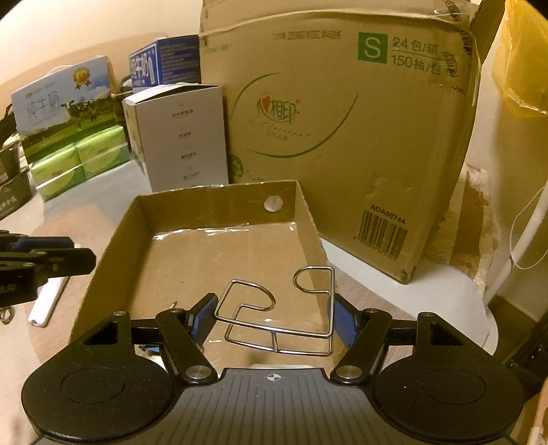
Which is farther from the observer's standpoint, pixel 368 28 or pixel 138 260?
pixel 138 260

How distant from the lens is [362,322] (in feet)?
0.306

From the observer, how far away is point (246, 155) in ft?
1.208

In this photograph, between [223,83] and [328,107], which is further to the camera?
[223,83]

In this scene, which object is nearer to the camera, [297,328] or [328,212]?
[297,328]

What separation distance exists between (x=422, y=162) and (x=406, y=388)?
200mm

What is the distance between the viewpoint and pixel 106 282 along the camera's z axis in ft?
0.684

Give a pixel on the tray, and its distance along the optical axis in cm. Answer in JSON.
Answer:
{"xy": [212, 202], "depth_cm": 31.6}

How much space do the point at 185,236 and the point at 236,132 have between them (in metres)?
0.169

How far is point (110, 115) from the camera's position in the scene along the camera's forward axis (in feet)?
1.652

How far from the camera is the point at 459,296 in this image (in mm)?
244

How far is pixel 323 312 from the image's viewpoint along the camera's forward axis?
0.763 ft

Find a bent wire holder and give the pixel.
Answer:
(274, 329)

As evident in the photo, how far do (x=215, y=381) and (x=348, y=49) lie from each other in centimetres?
25.5

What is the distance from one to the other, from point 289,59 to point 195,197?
20.0cm

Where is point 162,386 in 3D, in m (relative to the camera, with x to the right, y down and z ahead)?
(-0.026, 0.035, 0.049)

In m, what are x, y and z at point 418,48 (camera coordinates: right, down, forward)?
(0.116, -0.150, 0.137)

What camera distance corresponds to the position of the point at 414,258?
243 mm

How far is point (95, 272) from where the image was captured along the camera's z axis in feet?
0.636
